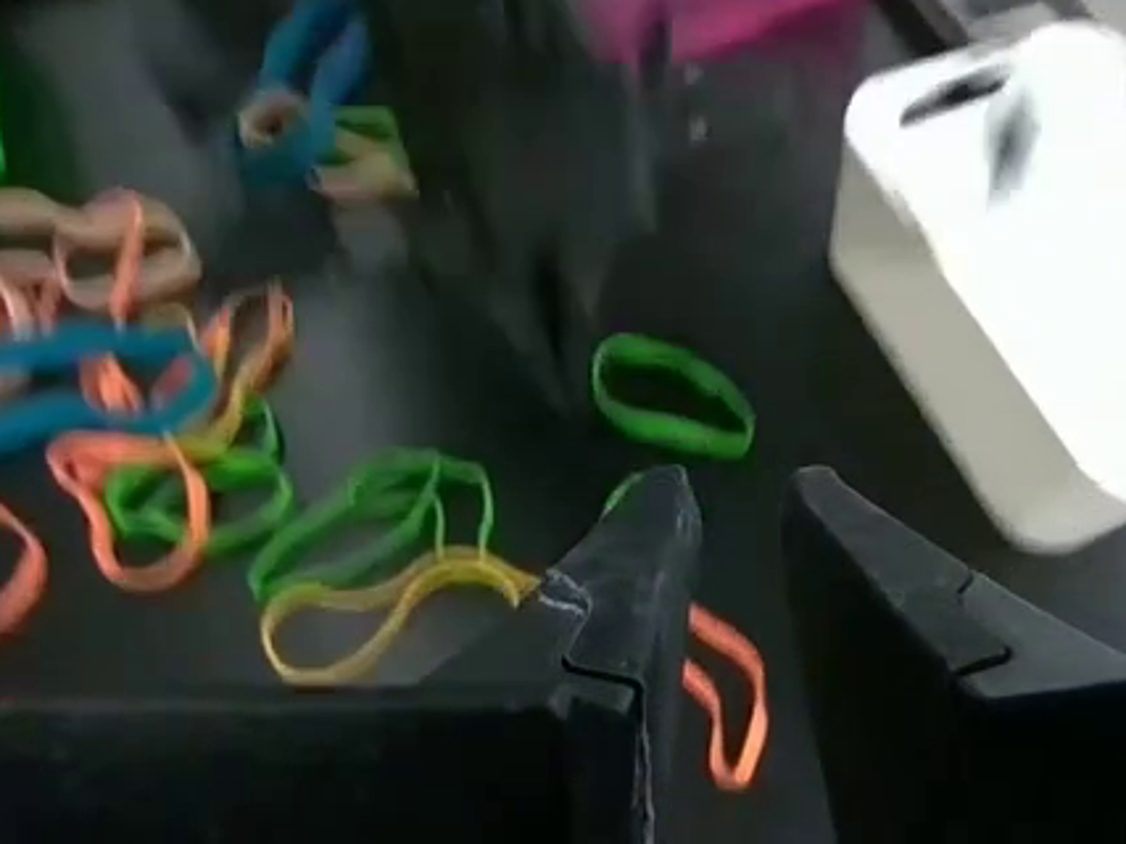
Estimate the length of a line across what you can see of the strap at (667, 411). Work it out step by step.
True span ≈ 4.3 cm
Edges: (657, 444), (688, 351)
Apparent span = sqrt((688 - 657)^2 + (444 - 351)^2) = 98 px
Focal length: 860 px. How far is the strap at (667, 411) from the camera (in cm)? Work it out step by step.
Depth = focal length * true span / apparent span = 860 * 4.3 / 98 = 37.7 cm
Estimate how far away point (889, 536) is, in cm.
8.2
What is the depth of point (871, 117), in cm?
34.1
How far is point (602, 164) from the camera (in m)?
0.239
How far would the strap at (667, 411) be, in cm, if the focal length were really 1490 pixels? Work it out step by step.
Depth = focal length * true span / apparent span = 1490 * 4.3 / 98 = 65.4 cm
